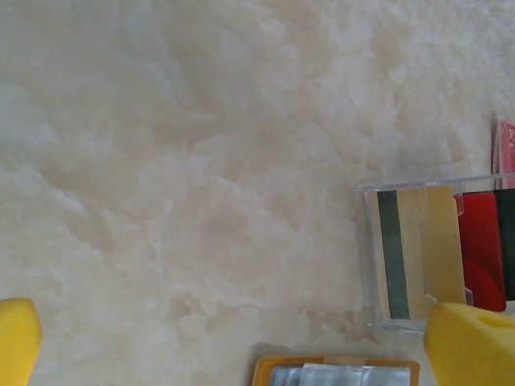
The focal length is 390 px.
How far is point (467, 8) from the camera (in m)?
0.397
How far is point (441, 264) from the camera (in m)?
0.265
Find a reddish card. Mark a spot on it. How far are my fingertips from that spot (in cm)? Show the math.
Where the fingertips would meet: at (232, 320), depth ~ 9.4 cm
Reddish card: at (479, 227), depth ~ 27.6 cm
Ahead = object depth - fingertip depth = 27.6 - 9.4 = 18.2 cm
Right of the fingertips ~ 17.9 cm
Down from the fingertips ~ 0.1 cm
Total distance = sqrt(ahead**2 + right**2 + down**2) = sqrt(18.2**2 + 17.9**2 + 0.1**2) = 25.5 cm
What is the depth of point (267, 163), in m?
0.246
